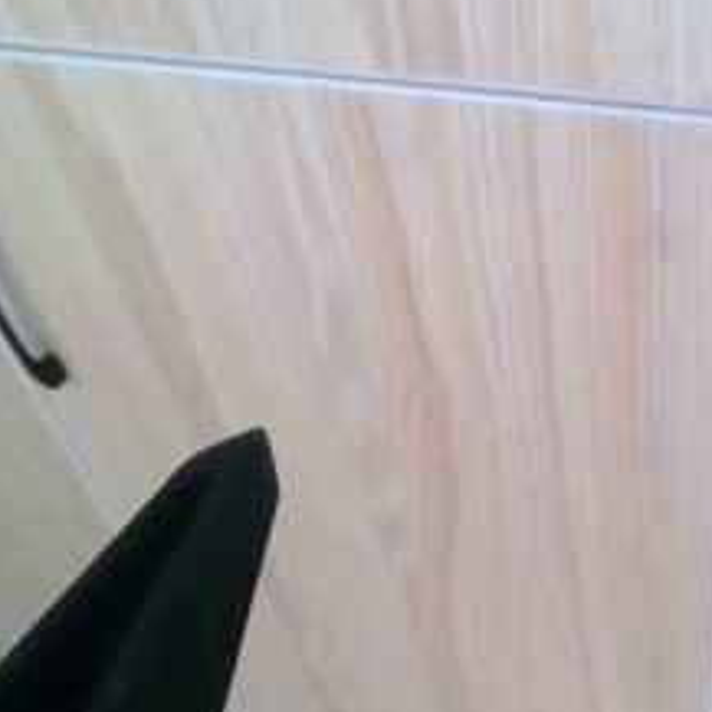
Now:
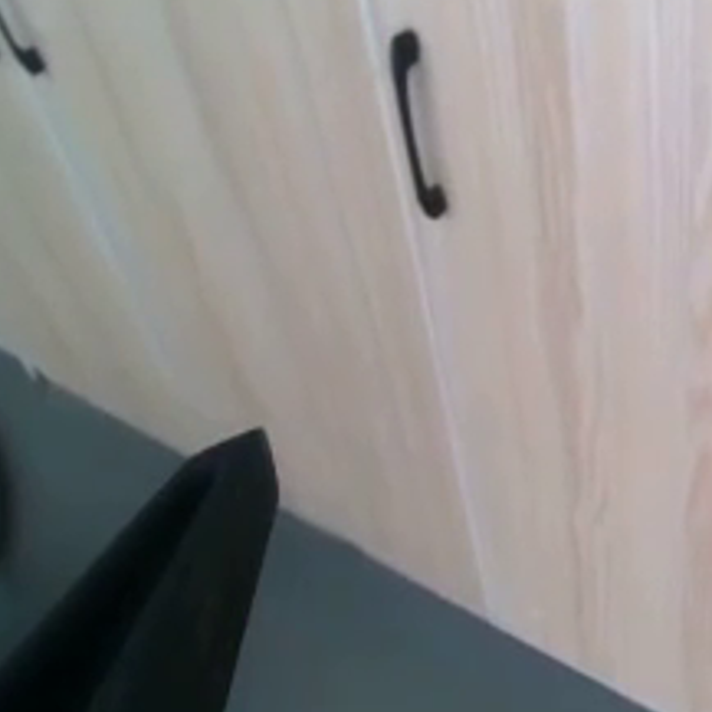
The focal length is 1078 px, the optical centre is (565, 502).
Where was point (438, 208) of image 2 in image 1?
[55, 375]
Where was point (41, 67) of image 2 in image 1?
out of view
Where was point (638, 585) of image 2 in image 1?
[388, 707]
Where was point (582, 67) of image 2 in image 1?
[154, 218]
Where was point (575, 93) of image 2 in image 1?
[157, 244]
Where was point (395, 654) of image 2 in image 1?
out of view
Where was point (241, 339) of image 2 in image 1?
out of view
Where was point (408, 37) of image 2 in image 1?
out of view
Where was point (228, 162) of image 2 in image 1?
out of view
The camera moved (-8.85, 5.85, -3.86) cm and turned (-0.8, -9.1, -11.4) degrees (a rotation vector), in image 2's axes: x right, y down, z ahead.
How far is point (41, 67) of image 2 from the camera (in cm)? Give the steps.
Same point in image 1: out of view, so can't triangulate
Estimated depth ≈ 81.1 cm
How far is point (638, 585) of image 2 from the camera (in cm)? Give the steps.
Same point in image 1: (388, 707)
Lens distortion: small
With the camera's turn undone = (388, 707) rotated by (0.8, 9.1, 11.4) degrees = (525, 667)
Shift in x = 525 - 638 = -113 px
Pixels from centre = 525 - 565 = -40 px
Depth = (focal length × move right - pixels from centre × move ahead) / shift = (1078 × (-8.85) - (-40) × (-3.86)) / (-113) = (-9540.3 - 154.4) / (-113) = -9694.7 / (-113) = 85.8 cm
